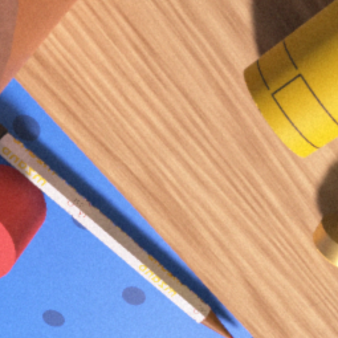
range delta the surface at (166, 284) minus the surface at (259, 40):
4 centimetres
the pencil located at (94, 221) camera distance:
20 centimetres
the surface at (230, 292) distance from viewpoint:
21 centimetres
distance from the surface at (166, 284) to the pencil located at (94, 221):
4 centimetres
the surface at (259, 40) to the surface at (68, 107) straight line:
7 centimetres
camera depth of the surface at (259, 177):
18 centimetres
